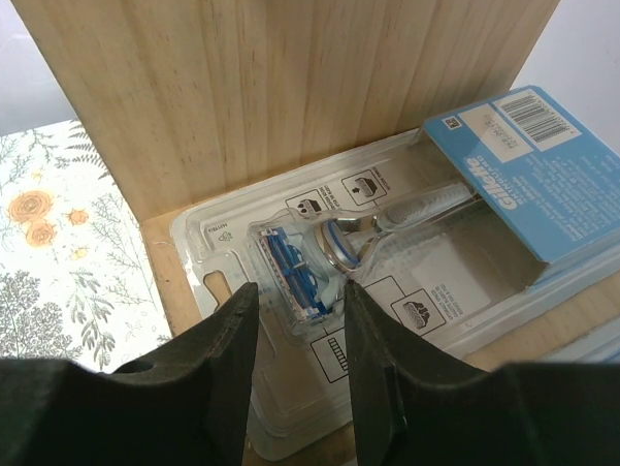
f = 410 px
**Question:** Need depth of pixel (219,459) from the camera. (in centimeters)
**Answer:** About 7.9 cm

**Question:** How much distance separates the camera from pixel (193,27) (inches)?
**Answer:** About 4.5 in

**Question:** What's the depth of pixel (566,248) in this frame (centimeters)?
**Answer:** About 14.6 cm

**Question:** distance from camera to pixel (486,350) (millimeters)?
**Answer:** About 147 mm

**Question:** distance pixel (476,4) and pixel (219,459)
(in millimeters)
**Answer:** About 174 mm

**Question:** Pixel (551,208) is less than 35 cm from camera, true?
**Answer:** Yes

